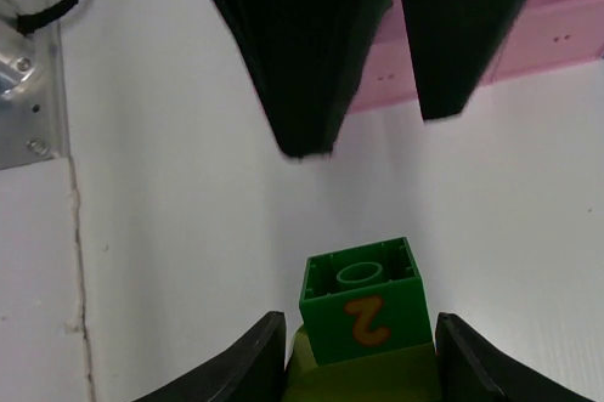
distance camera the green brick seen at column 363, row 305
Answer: Approx. 4.7 inches.
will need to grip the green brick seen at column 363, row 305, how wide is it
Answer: Approx. 1.2 inches.
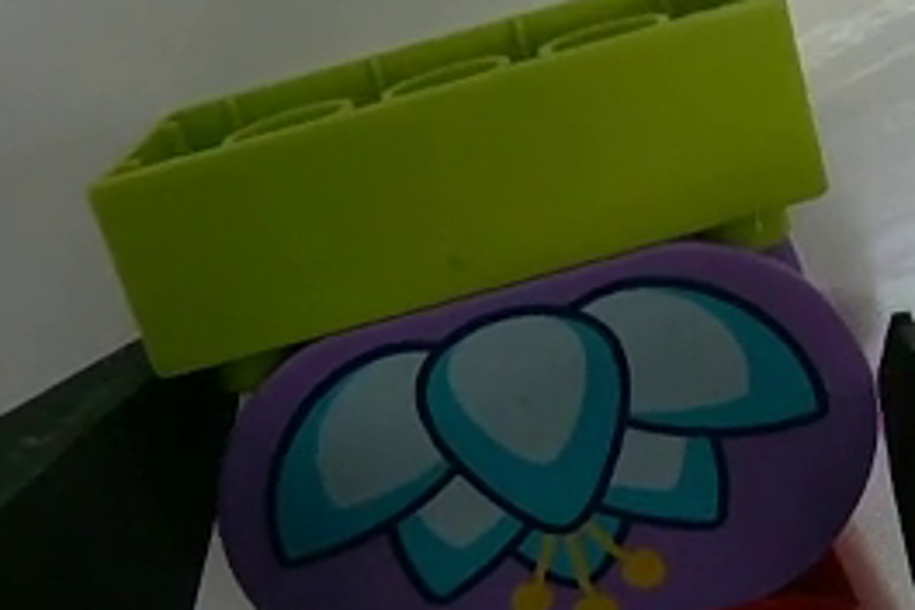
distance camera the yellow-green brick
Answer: Approx. 4.6 inches.
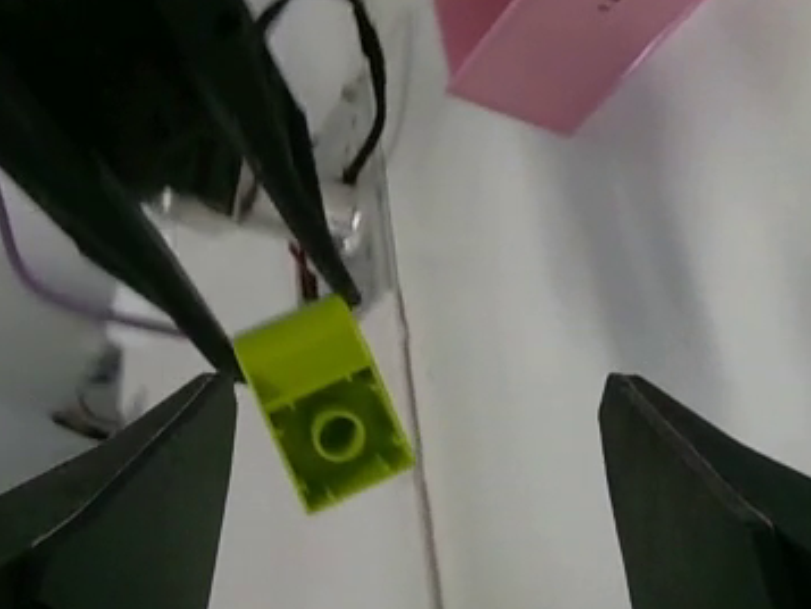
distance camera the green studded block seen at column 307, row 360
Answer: Approx. 9.1 inches.
